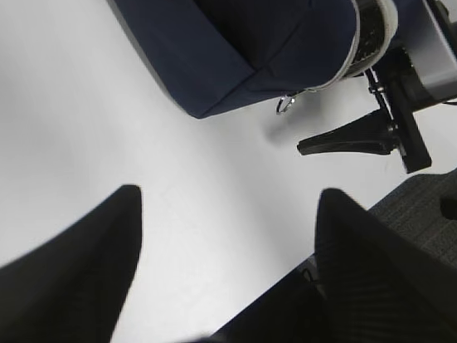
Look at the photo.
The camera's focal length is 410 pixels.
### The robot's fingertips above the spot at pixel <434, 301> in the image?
yes

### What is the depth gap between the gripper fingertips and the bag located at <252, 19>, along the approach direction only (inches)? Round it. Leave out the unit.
5

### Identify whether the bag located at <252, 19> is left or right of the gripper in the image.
right

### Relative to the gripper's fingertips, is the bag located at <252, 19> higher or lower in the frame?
higher

